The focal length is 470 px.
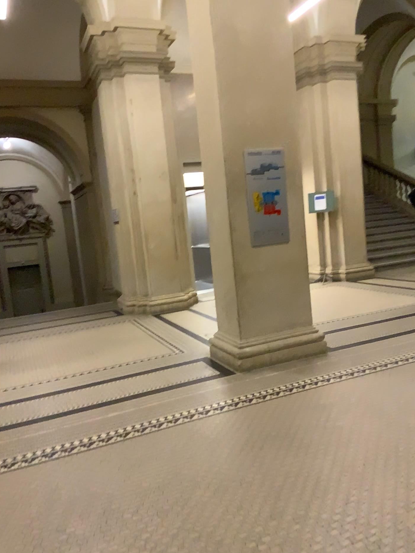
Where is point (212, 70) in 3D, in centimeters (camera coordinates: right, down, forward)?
(5, -188, 425)

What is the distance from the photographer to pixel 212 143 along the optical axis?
443cm

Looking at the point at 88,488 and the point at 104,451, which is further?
the point at 104,451

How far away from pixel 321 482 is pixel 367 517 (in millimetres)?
345

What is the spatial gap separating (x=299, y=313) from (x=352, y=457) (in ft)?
7.01

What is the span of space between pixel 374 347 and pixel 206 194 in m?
2.28

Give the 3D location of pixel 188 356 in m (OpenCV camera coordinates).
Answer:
(-0.20, 0.83, 4.94)

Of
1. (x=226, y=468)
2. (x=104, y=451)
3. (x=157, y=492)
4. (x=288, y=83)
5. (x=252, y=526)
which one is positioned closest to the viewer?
(x=252, y=526)

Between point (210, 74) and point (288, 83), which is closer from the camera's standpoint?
point (210, 74)

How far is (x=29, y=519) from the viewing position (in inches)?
95.7

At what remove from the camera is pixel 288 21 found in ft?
14.5

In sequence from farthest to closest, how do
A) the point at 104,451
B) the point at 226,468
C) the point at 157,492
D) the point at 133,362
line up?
the point at 133,362
the point at 104,451
the point at 226,468
the point at 157,492

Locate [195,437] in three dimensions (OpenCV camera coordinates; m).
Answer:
(-0.08, 1.09, 3.19)

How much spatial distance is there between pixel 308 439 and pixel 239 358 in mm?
1580

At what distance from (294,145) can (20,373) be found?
365 centimetres

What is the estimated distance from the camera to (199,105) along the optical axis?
14.4 ft

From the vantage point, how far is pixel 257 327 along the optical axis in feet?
15.0

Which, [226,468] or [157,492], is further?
[226,468]

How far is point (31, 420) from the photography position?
376 cm

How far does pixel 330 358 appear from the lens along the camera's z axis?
15.1 ft

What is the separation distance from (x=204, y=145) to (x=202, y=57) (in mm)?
782

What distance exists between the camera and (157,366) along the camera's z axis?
4.76 meters

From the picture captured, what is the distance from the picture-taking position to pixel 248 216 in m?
4.45
